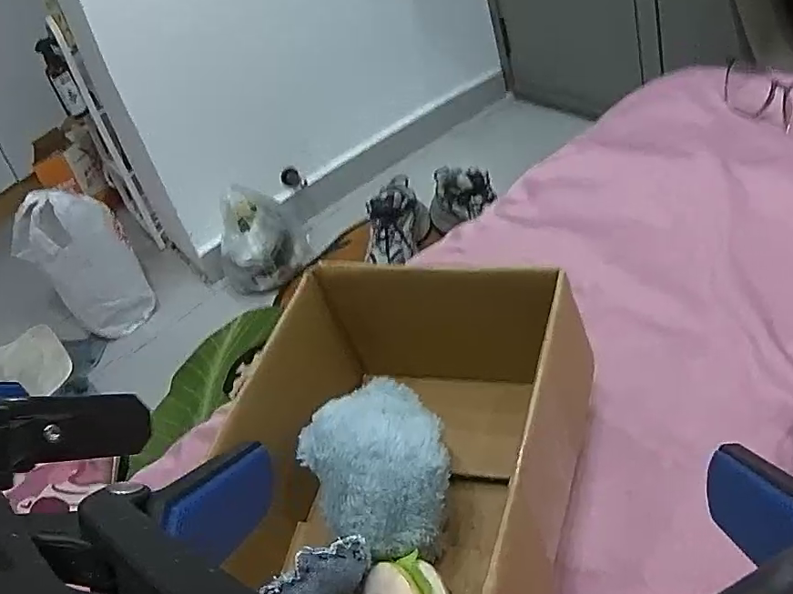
1. need width of the fluffy light-blue plush at <374, 448>
a) 4.2cm
b) 6.5cm
b
2. What's the z-distance of the bag at <70, 236> from the camera?
a) 113.6cm
b) 55.9cm
a
3. Say which is nearer to the lens: the cardboard box at <495, 355> or the fluffy light-blue plush at <374, 448>.
a) the cardboard box
b) the fluffy light-blue plush
b
4. Could you work out the distance between the cardboard box at <495, 355> and the bag at <70, 236>?
a) 110.5cm
b) 70.3cm
a
